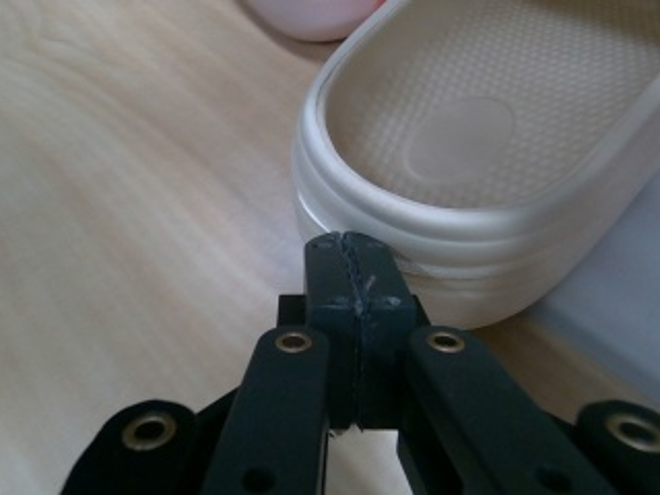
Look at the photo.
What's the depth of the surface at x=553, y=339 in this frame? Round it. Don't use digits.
fourteen centimetres

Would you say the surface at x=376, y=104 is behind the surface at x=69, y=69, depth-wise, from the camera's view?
no

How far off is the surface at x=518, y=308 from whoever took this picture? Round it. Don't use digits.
fourteen centimetres

